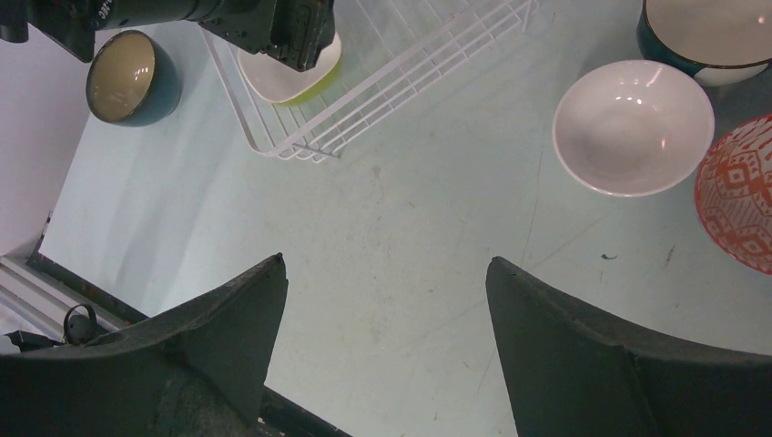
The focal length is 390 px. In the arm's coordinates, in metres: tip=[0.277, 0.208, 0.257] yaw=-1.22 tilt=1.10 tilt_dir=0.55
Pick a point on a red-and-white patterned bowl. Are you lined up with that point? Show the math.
Red-and-white patterned bowl: pixel (733, 187)
Where the gripper would land if it went straight down: (476, 278)
Gap right in the picture ~ 0.205 m
Gap up in the picture ~ 0.069 m
Picture right, in the arm's axes = (cos(yaw), sin(yaw)) = (cos(-1.22), sin(-1.22)) = (0.344, -0.939)
Picture up, in the arm's axes = (-sin(yaw), cos(yaw)) = (0.939, 0.344)
Move = gap right * picture right + gap up * picture up = 0.205 * (0.344, -0.939) + 0.069 * (0.939, 0.344) = (0.135, -0.169) m
Goal = tip + move = (0.277, 0.208) + (0.135, -0.169) = (0.412, 0.039) m
Distance to move = sqrt(0.135**2 + (-0.169)**2) = 0.216 m
Lined up (within 0.02 m)? 0.216 >= 0.02, so no
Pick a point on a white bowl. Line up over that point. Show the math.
White bowl: pixel (634, 116)
Where the gripper would land if it went straight down: (476, 278)
Gap right in the picture ~ 0.144 m
Gap up in the picture ~ 0.139 m
Picture right, in the arm's axes = (cos(yaw), sin(yaw)) = (cos(-1.22), sin(-1.22)) = (0.344, -0.939)
Picture up, in the arm's axes = (-sin(yaw), cos(yaw)) = (0.939, 0.344)
Move = gap right * picture right + gap up * picture up = 0.144 * (0.344, -0.939) + 0.139 * (0.939, 0.344) = (0.180, -0.087) m
Goal = tip + move = (0.277, 0.208) + (0.180, -0.087) = (0.457, 0.121) m
Distance to move = sqrt(0.180**2 + (-0.087)**2) = 0.200 m
Lined up before moving (within 0.02 m)? 0.200 >= 0.02, so no
